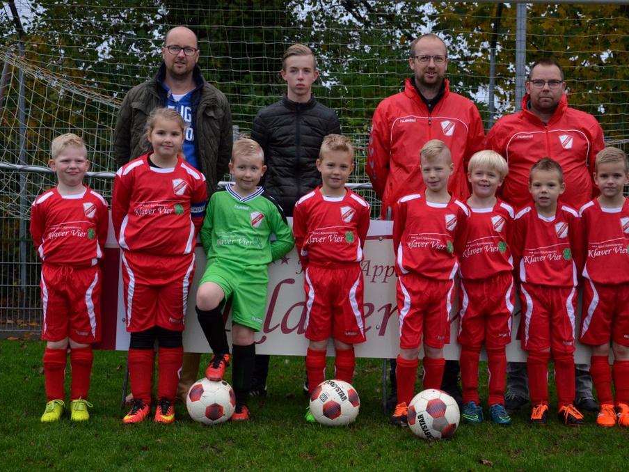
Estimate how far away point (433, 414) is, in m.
4.141
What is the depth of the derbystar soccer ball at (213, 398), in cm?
433.6
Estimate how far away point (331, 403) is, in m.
4.387
